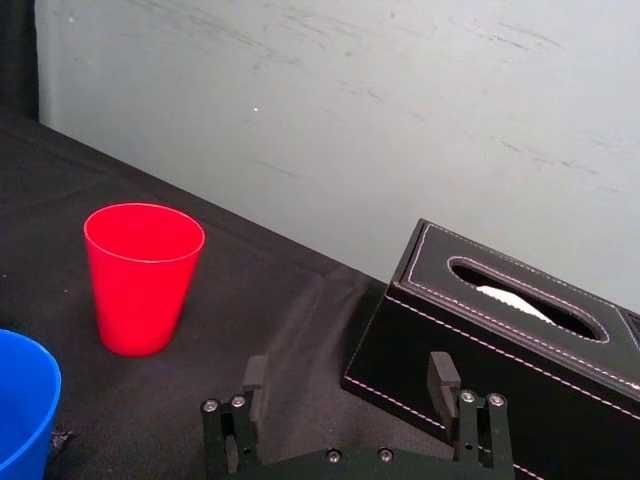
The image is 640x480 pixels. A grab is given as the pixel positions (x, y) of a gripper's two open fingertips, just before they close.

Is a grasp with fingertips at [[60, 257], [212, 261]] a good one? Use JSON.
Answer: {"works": true}

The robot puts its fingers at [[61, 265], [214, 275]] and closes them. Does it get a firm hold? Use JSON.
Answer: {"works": true}

